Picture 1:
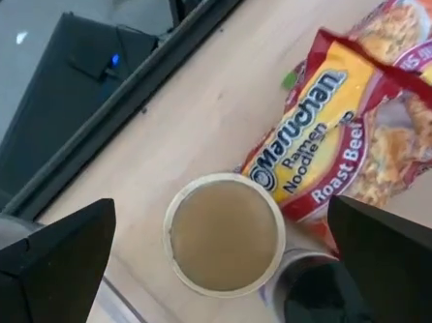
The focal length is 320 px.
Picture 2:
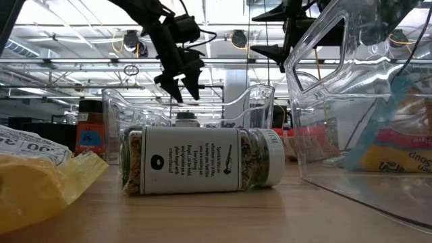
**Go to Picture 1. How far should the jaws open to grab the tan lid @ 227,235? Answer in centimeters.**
about 5.6cm

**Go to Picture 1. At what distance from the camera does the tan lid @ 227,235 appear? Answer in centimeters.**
about 14.8cm

